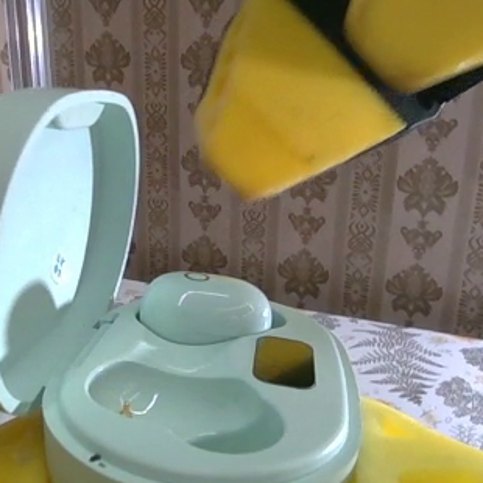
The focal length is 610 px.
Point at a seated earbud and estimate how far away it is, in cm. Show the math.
Location: (187, 307)
Opposite edges: (141, 308), (270, 308)
Size in pixels = 270 - 141 = 129 px
Physical size ~ 2.0 cm
Distance from the camera = focal length * physical size / size in pixels = 610 * 2.0 / 129 = 9.5 cm
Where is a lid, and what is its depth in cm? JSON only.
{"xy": [31, 211], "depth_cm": 8.0}
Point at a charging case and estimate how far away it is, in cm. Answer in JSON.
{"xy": [195, 405], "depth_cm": 7.6}
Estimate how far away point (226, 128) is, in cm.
14.4
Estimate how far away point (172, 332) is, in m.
0.091
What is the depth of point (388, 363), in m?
0.645
